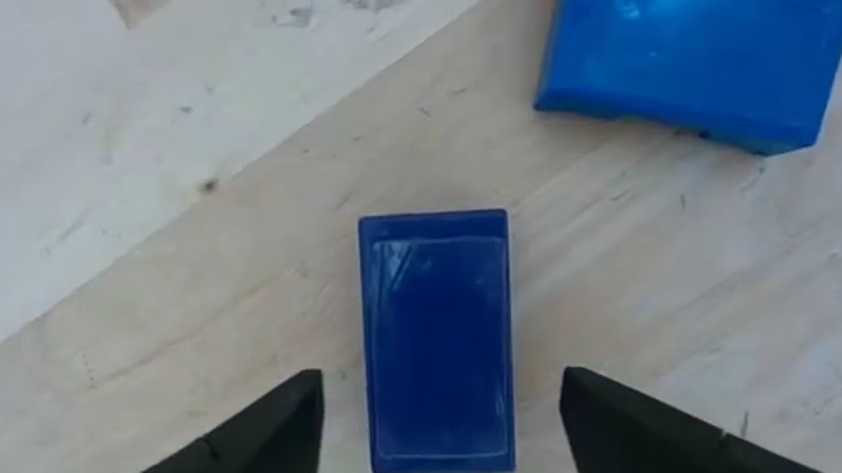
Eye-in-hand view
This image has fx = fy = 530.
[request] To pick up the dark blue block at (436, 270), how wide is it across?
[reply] 1.3 inches
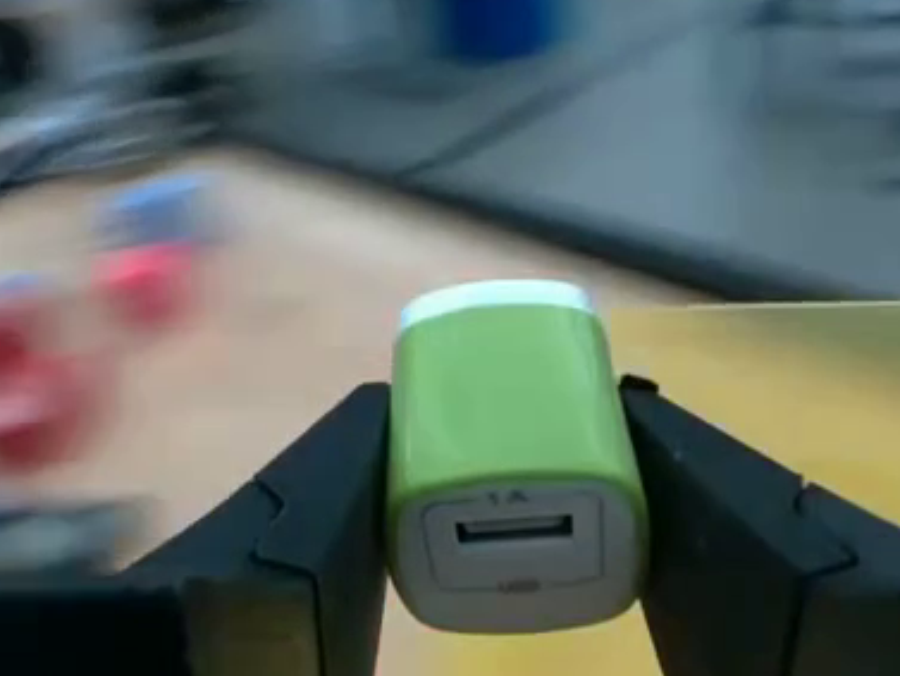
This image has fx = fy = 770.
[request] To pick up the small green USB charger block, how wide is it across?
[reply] 1.0 inches
